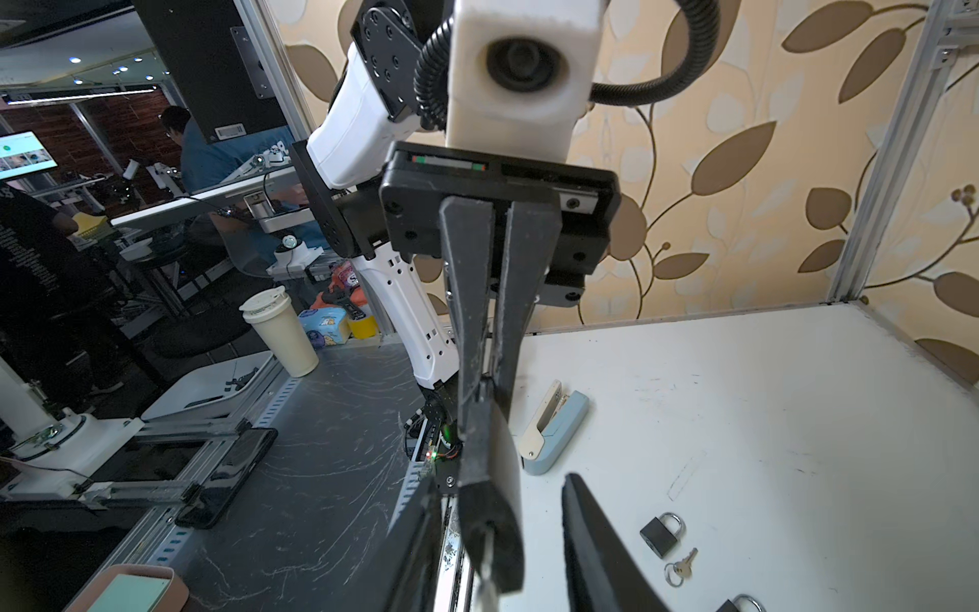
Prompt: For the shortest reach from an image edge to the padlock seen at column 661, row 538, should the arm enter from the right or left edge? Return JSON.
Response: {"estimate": "right"}

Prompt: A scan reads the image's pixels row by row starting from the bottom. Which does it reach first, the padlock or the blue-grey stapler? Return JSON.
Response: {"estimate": "the padlock"}

